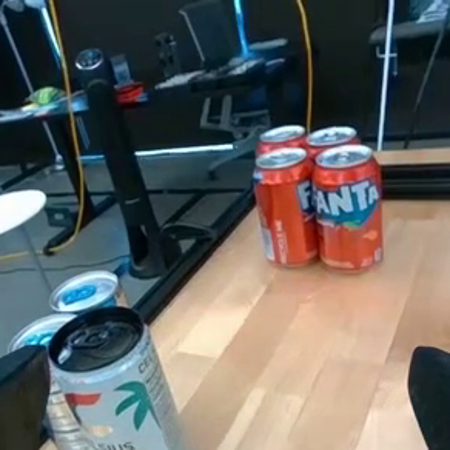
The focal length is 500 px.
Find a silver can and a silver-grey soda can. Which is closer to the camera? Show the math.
Silver can: at (90, 292), depth ≈ 36.4 cm
Silver-grey soda can: at (107, 370), depth ≈ 25.7 cm
Compare the depths: 25.7 < 36.4
Closer: silver-grey soda can
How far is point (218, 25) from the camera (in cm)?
311.2
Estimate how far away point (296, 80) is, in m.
2.988
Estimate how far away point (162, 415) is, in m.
0.285
